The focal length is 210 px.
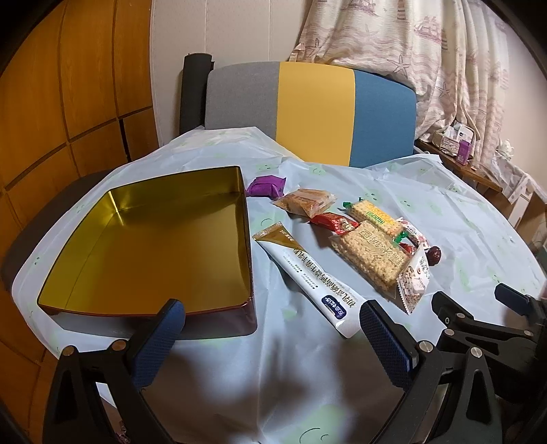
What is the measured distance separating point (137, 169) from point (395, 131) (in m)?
1.121

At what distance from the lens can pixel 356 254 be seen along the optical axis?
9.26 inches

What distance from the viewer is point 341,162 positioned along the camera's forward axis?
37.46 inches

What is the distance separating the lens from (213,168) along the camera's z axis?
33.6 cm

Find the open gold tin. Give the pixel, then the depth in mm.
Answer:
[150, 239], 274 mm

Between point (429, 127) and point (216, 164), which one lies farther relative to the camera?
point (429, 127)

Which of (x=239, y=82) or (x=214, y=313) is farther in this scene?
(x=239, y=82)

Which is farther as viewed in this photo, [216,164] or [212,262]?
[216,164]

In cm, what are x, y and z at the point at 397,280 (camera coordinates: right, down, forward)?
(13.4, 4.5, 19.2)

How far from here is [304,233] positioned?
0.288 metres

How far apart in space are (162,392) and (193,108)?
1230 millimetres

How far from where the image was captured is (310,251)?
0.259 m

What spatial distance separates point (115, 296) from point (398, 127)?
121.2 cm

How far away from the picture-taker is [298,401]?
0.130 metres

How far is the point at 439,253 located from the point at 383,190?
209 mm

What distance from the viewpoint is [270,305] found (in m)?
0.201

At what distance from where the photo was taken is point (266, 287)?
0.217 m

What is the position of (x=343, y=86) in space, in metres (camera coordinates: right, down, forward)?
(0.340, -0.721, 0.761)
